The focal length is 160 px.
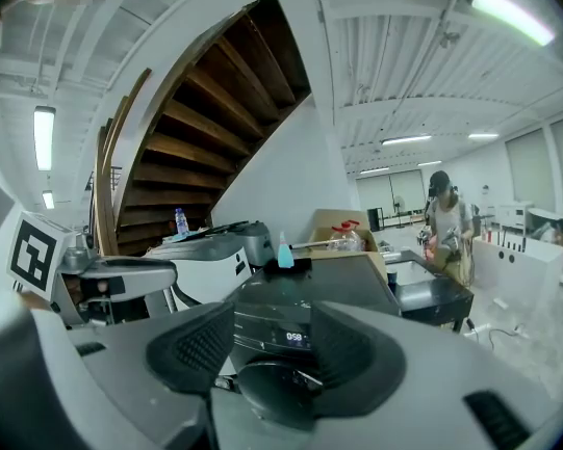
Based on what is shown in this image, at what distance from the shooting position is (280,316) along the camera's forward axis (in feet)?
1.38

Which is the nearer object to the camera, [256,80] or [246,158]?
[256,80]

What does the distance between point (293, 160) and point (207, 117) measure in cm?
102.1

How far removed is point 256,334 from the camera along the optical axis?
435mm

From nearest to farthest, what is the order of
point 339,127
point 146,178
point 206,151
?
point 146,178 → point 206,151 → point 339,127

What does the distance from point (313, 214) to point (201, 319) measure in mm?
1817

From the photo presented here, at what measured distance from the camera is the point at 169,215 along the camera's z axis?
1601mm

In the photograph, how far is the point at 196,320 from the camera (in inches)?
2.37

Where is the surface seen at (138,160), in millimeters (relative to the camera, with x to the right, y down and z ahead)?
(-987, -455, 810)

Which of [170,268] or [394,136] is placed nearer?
[170,268]

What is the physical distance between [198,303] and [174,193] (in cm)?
129.9

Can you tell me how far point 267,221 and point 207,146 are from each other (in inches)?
42.81

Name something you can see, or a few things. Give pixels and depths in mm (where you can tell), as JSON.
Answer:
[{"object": "round door", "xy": [275, 387]}, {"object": "lit display", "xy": [296, 337], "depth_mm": 389}]

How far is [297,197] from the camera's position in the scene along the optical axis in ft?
5.98

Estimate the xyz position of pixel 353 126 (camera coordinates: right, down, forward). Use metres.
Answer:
(1.440, -1.942, 2.696)

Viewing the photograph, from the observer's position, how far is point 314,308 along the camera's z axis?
3.70 inches

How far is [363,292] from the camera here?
0.46m

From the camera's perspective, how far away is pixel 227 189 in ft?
6.53
